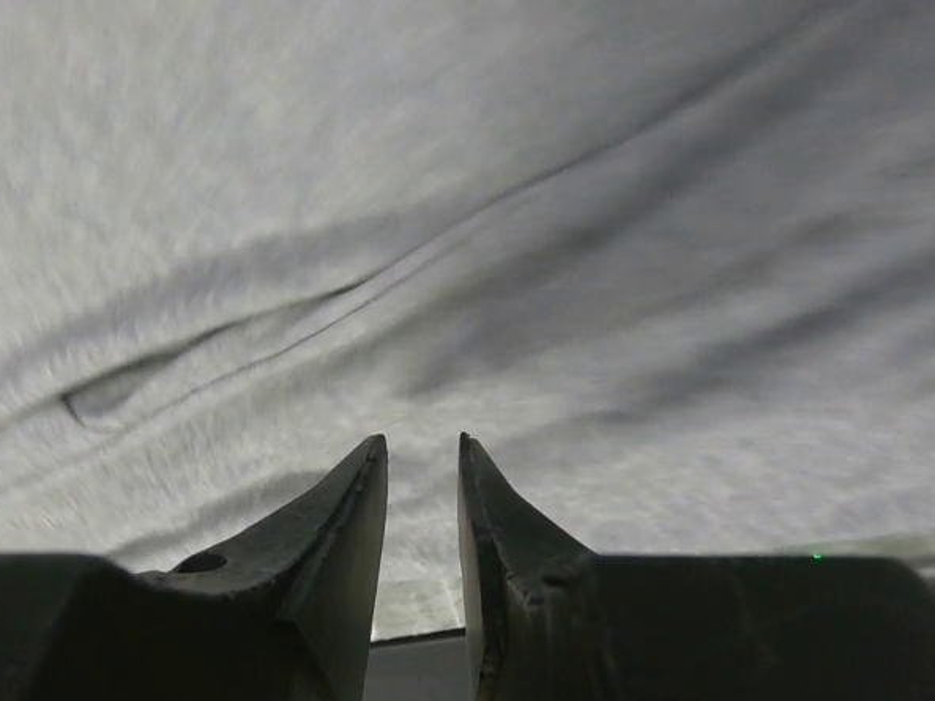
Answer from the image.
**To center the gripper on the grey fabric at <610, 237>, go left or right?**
right

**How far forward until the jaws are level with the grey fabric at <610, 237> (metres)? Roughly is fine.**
roughly 0.03 metres

